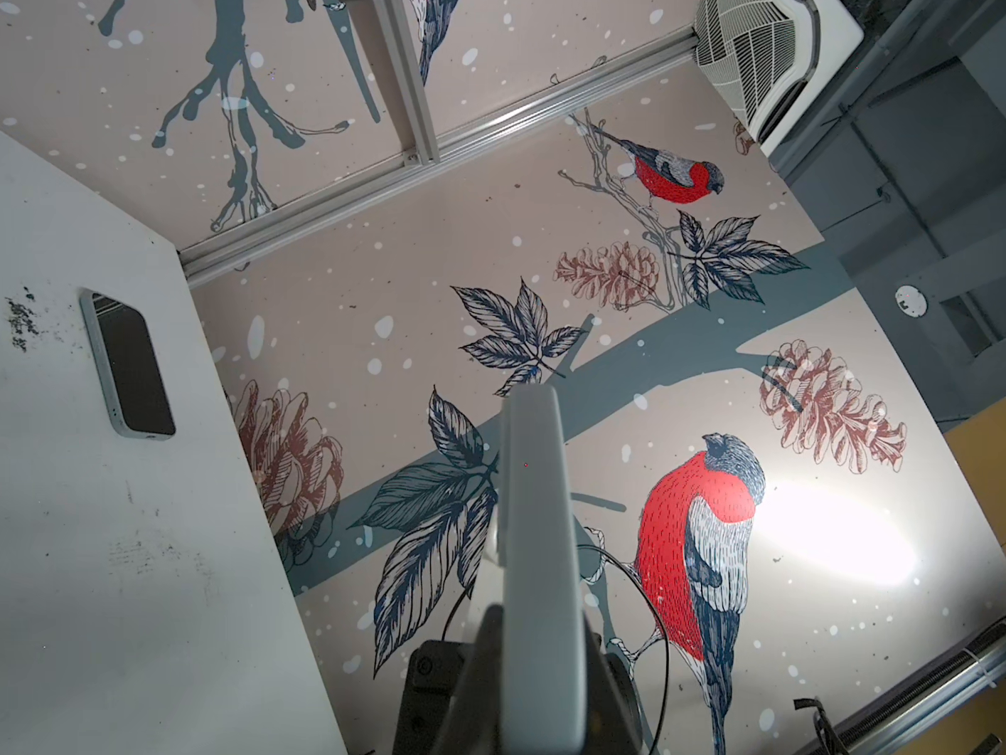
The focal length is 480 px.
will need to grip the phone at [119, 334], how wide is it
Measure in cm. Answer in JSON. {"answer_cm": 6.1}
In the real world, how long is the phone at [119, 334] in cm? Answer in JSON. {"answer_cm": 15.4}
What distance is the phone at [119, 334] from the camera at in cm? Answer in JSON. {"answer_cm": 50.2}
